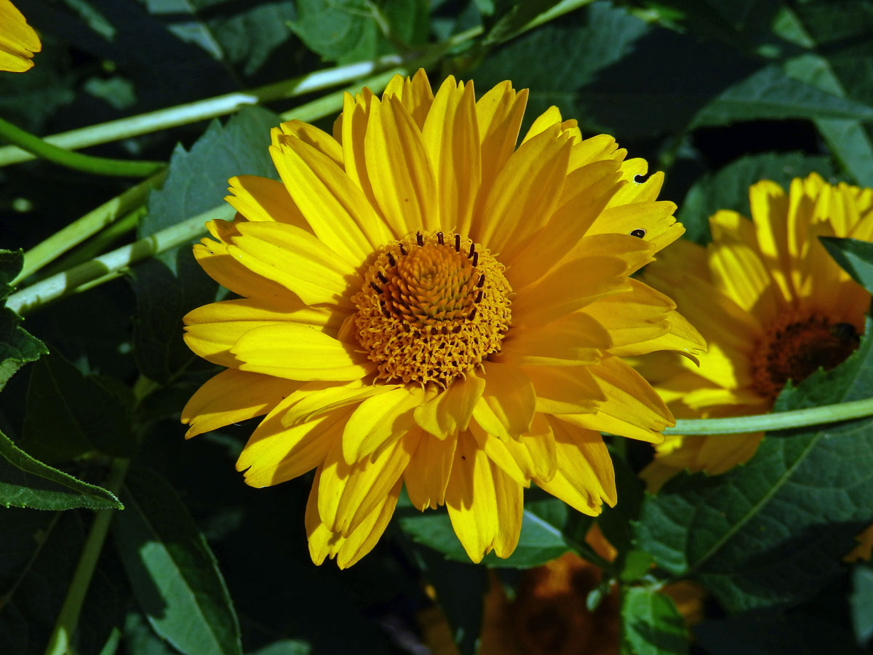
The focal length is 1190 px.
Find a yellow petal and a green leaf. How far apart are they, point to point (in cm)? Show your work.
Yellow petal: at (455, 152), depth ≈ 17.3 cm
Green leaf: at (532, 540), depth ≈ 19.9 cm
Gap in the image plane ≈ 6.2 cm
Depth gap = 19.9 - 17.3 = 2.6 cm
Straight-line distance = √(gap in the image plane² + depth gap²) = √(6.2² + 2.6²) = 6.7 cm
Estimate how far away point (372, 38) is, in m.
0.221
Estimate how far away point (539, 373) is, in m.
0.164
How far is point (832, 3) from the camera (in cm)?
24.7
